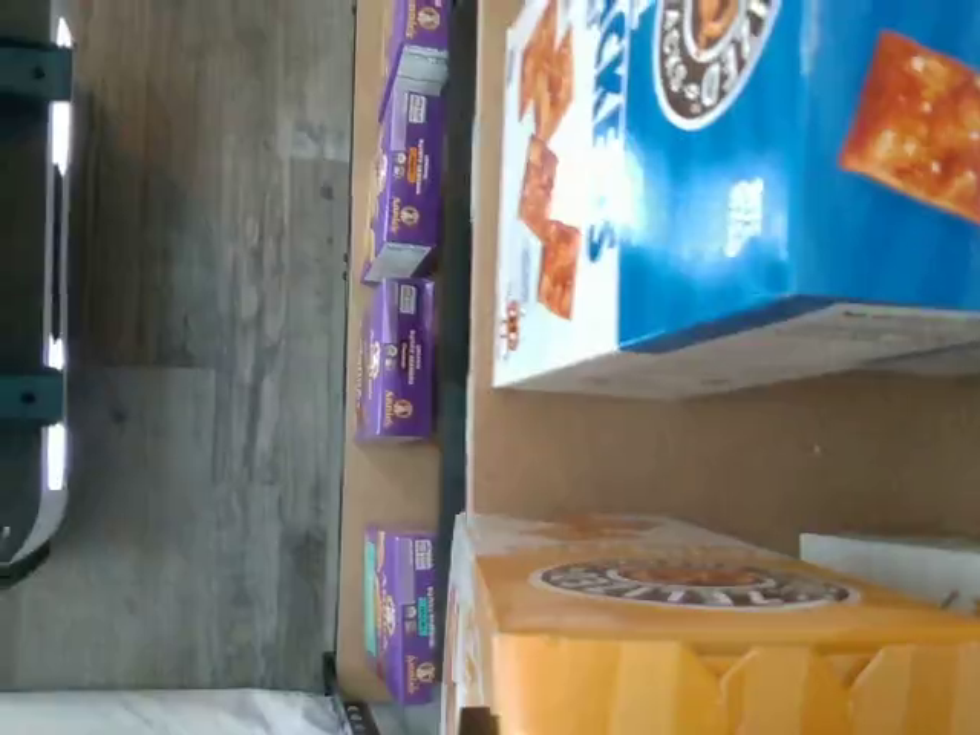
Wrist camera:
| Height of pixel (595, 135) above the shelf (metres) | 0.114 |
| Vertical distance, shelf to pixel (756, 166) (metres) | 0.197 |
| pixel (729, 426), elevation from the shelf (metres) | 0.000 |
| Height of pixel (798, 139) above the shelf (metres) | 0.211 |
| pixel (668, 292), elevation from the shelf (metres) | 0.162 |
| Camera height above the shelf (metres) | 0.343 |
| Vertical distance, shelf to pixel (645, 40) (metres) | 0.144 |
